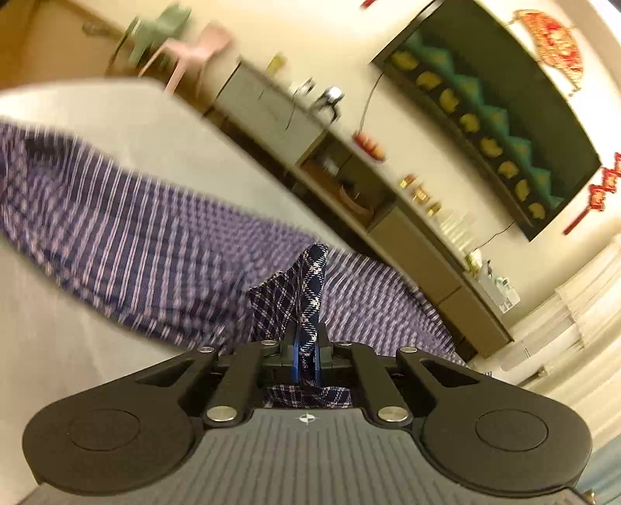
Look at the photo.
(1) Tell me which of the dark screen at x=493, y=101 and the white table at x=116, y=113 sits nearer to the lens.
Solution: The white table, I think.
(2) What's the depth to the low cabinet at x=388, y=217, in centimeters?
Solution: About 145.6 centimeters from the camera.
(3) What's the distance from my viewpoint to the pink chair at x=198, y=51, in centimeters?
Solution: It's about 160.6 centimeters away.
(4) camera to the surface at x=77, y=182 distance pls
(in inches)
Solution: The depth is 9.1 inches.
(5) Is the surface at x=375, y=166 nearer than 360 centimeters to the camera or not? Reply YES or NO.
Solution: YES.
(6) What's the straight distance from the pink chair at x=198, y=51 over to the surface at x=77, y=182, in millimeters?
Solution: About 2098 millimeters.
